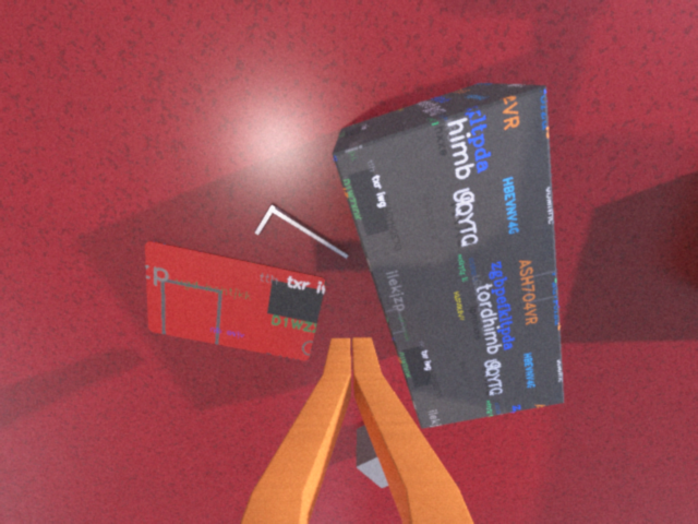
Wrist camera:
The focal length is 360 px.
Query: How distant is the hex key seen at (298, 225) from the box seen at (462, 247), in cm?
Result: about 7.8 centimetres
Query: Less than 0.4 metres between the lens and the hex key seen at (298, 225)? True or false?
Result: true
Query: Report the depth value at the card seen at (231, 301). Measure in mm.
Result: about 179 millimetres
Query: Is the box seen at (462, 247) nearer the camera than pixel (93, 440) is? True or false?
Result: true
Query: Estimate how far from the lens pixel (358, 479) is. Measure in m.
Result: about 0.244 metres
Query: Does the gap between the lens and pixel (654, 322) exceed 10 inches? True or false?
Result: false
